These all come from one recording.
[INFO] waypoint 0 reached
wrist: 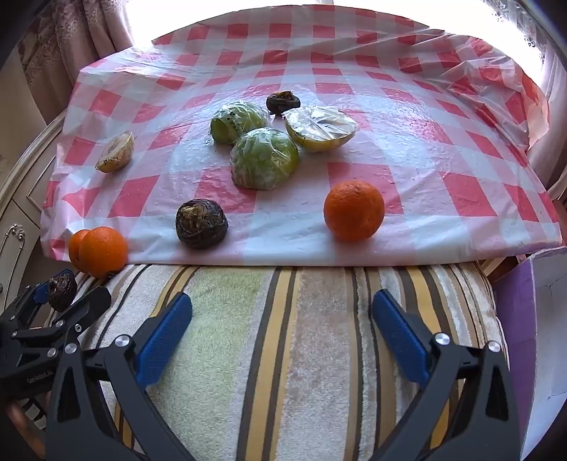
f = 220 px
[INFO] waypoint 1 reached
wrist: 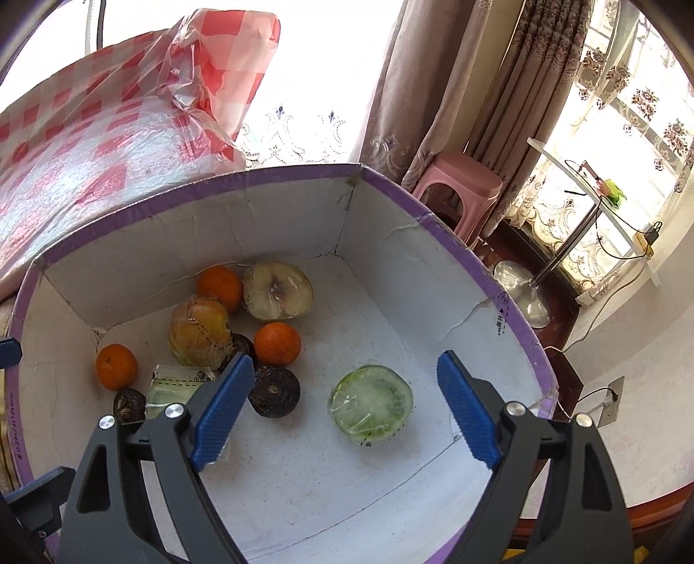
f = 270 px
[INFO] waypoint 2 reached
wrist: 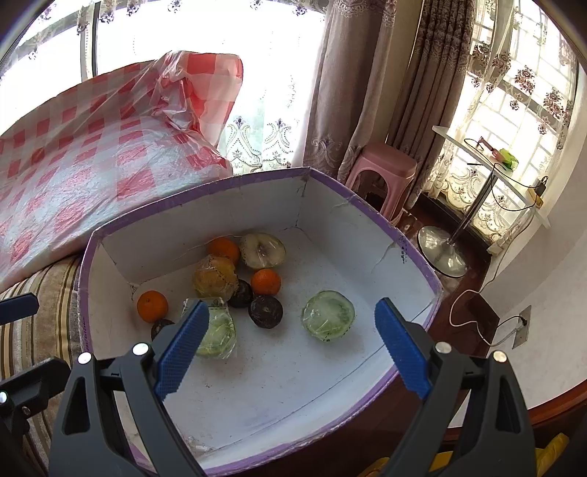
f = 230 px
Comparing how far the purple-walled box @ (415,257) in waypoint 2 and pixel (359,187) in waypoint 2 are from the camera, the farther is pixel (359,187) in waypoint 2.
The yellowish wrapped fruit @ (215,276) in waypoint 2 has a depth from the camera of 25 cm.
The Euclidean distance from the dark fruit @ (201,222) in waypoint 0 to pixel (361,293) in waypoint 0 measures 11 cm.
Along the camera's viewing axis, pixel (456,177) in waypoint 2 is 130 cm out.
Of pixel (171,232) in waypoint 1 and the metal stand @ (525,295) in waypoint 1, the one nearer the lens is pixel (171,232) in waypoint 1.
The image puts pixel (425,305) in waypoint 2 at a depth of 21 cm.
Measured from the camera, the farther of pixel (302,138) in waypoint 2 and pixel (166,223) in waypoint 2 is pixel (302,138) in waypoint 2.
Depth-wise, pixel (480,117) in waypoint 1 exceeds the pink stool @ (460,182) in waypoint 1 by 15 cm.
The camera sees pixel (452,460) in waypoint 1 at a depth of 18 cm.
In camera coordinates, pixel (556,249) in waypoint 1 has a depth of 125 cm.
